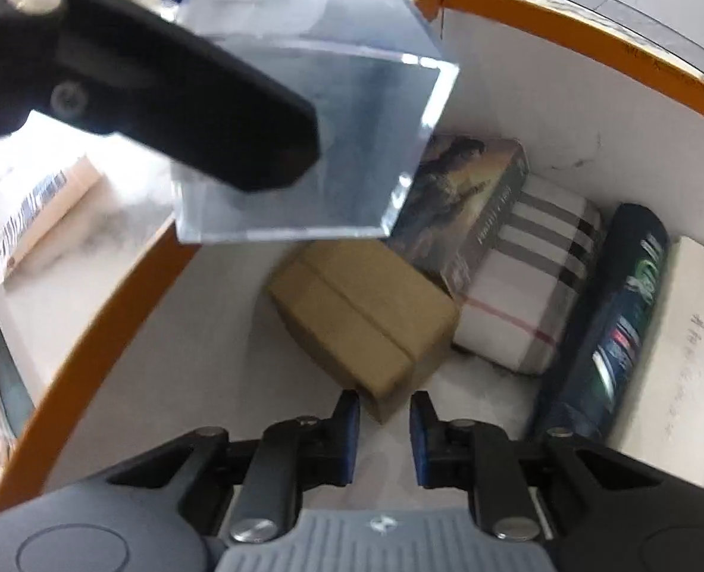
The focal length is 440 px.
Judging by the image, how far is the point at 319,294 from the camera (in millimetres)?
155

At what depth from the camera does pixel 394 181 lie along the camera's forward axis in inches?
2.94

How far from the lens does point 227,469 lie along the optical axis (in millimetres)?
82

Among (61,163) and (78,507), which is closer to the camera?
(78,507)

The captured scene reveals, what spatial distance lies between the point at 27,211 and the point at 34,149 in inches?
4.54

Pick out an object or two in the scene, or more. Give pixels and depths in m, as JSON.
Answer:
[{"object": "orange box", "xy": [620, 44], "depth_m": 0.137}]

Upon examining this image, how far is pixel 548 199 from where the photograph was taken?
210mm

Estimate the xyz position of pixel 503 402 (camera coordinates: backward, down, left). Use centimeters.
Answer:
(-18.7, 5.2, -6.7)

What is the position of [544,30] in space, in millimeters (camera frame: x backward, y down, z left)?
(-154, -109, -79)

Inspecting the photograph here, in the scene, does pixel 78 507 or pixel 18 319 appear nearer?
pixel 78 507

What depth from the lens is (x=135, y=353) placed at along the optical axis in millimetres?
114

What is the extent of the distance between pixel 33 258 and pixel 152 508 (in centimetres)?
29.4

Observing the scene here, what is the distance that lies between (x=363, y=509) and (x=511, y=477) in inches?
4.77

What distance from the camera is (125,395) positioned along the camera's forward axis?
114 millimetres

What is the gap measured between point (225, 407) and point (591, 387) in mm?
140

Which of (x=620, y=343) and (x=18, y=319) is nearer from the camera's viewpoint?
(x=620, y=343)

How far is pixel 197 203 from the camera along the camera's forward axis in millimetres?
74

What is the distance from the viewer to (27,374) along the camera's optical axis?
22.3 cm
